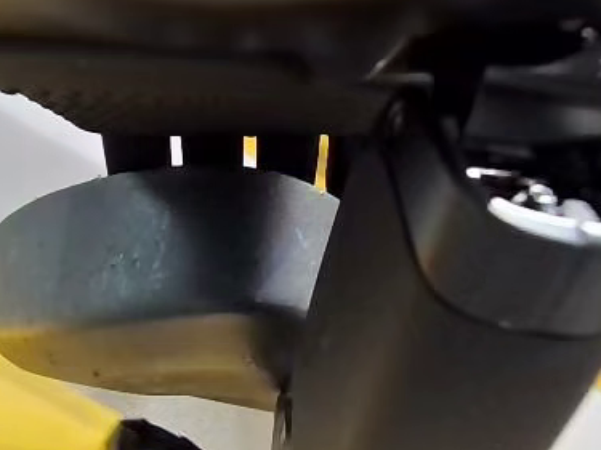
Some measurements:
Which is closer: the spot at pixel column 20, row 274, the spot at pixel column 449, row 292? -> the spot at pixel column 449, row 292
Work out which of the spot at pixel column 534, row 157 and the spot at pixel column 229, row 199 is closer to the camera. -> The spot at pixel column 534, row 157 is closest.
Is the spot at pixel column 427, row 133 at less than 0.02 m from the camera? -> no
